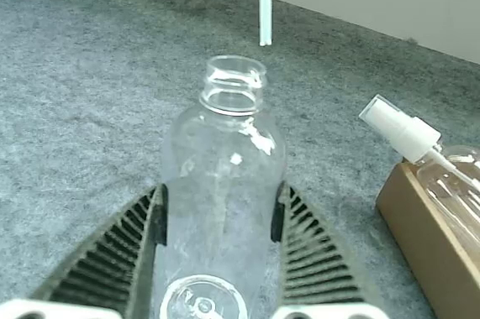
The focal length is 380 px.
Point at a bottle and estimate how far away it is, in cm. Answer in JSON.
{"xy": [224, 147], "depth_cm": 11.5}
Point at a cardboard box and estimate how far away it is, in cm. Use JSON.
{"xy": [445, 267], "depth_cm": 19.0}
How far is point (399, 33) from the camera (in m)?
0.422
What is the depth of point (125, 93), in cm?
30.7
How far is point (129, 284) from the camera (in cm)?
8.8
